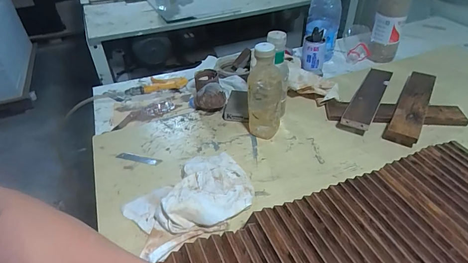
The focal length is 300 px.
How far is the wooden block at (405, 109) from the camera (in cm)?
74.6
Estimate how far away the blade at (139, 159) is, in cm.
64.2
